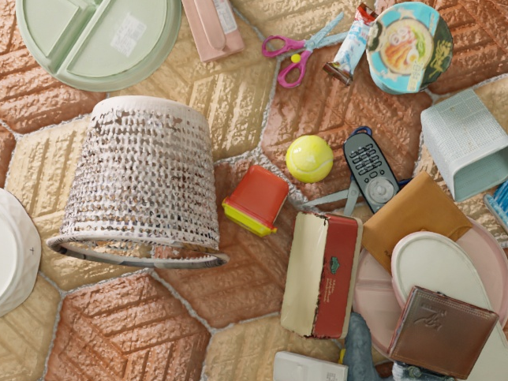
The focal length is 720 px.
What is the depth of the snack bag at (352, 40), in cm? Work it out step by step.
Opposite edges: (373, 12), (335, 77)
Physical span across the view ≈ 10.5 cm
Span in pixels = sqrt((373 - 335)^2 + (77 - 12)^2) = 75 px
Depth = focal length * physical span / span in pixels = 720 * 10.5 / 75 = 100.8 cm
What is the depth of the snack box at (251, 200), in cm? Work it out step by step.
Opposite edges: (276, 175), (244, 227)
Physical span across the view ≈ 8.4 cm
Span in pixels = sqrt((276 - 244)^2 + (227 - 175)^2) = 61 px
Depth = focal length * physical span / span in pixels = 720 * 8.4 / 61 = 99.1 cm
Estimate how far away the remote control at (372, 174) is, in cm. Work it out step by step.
Opposite edges: (351, 133), (388, 201)
Physical span across the view ≈ 10.7 cm
Span in pixels = sqrt((388 - 351)^2 + (201 - 133)^2) = 77 px
Depth = focal length * physical span / span in pixels = 720 * 10.7 / 77 = 100.1 cm
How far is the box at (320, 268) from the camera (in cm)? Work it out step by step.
Opposite edges: (330, 214), (311, 338)
Physical span across the view ≈ 17.0 cm
Span in pixels = sqrt((330 - 311)^2 + (338 - 214)^2) = 125 px
Depth = focal length * physical span / span in pixels = 720 * 17.0 / 125 = 97.9 cm
